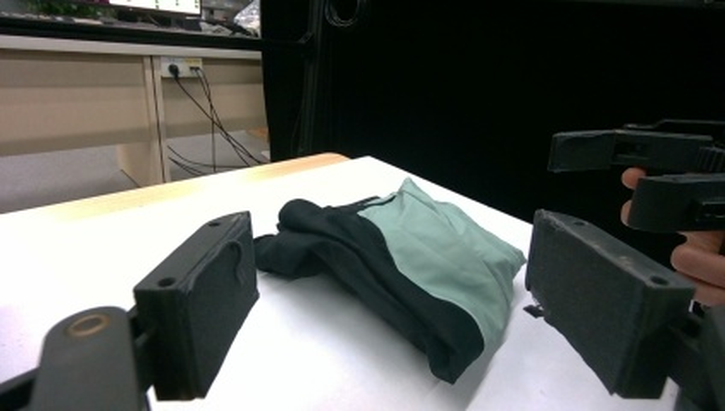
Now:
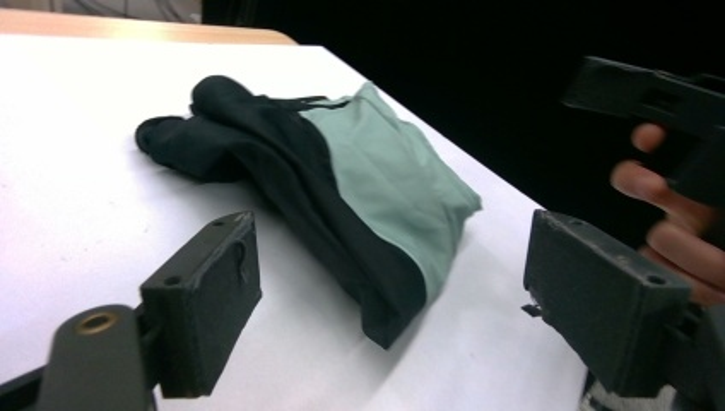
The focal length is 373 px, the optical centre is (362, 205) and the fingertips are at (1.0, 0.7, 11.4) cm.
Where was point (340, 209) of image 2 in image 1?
[398, 280]
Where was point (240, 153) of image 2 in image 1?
[317, 250]
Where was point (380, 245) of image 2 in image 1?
[435, 302]
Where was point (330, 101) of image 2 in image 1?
[381, 199]
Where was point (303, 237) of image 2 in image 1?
[373, 305]
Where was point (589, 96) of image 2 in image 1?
[569, 161]
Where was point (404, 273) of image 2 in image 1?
[458, 320]
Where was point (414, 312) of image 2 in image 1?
[476, 354]
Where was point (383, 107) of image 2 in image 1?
[421, 194]
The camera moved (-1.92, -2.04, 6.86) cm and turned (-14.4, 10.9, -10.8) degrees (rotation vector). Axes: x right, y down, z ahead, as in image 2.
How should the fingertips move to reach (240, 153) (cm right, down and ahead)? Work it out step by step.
In image 1: (317, 250)
Lens distortion: small
With the camera's turn undone = (317, 250) rotated by (14.4, -10.9, 10.8) degrees = (243, 139)
Shift in y = 139 − 153 = -14 px
Pixels from centre = 139 − 205 = -66 px
Depth = (focal length × move down − pixels from centre × move ahead) / shift = (373 × (-2.04) − (-66) × 6.86) / (-14) = (-760.92 − (-452.76)) / (-14) = -308.16 / (-14) = 22.0 cm
Right of the camera = (x − centre x) × depth / focal length = (240 − 362) × 22.0 / 373 = -7.2 cm
Down from the camera = (y − centre y) × depth / focal length = (153 − 205) × 22.0 / 373 = -3.1 cm
Offset = (right, down, depth) − fingertips = (-7.2, -3.1, 22.0) − (1.0, 0.7, 11.4) = (-8.2, -3.8, 10.6) cm
Would the fingertips close on that exact spot? no
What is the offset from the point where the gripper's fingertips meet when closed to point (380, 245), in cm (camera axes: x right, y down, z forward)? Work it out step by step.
In image 1: (435, 302)
Lens distortion: small
With the camera's turn undone = (435, 302) rotated by (14.4, -10.9, 10.8) degrees = (352, 210)
Shift in y = 210 − 245 = -35 px
Pixels from centre = 210 − 205 = 5 px
Depth = (focal length × move down − pixels from centre × move ahead) / shift = (373 × (-2.04) − 5 × 6.86) / (-35) = (-760.92 − 34.3) / (-35) = -795.22 / (-35) = 22.7 cm
Right of the camera = (x − centre x) × depth / focal length = (380 − 362) × 22.7 / 373 = 1.1 cm
Down from the camera = (y − centre y) × depth / focal length = (245 − 205) × 22.7 / 373 = 2.4 cm
Offset = (right, down, depth) − fingertips = (1.1, 2.4, 22.7) − (1.0, 0.7, 11.4) = (0.1, 1.7, 11.3) cm
Would the fingertips close on that exact spot? no
